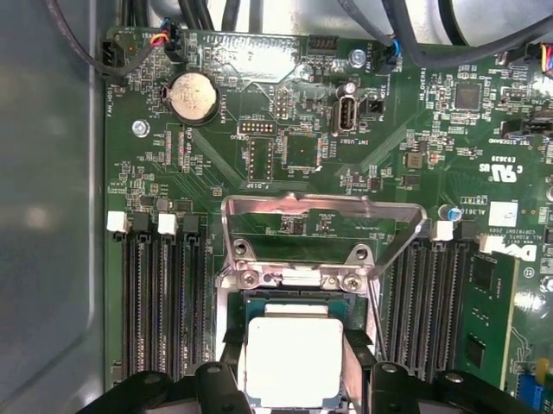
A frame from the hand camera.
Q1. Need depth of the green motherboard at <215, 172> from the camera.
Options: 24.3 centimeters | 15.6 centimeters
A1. 15.6 centimeters

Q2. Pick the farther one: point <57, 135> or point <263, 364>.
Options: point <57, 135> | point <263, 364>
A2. point <263, 364>

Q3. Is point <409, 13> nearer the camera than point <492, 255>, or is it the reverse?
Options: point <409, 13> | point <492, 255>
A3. point <492, 255>

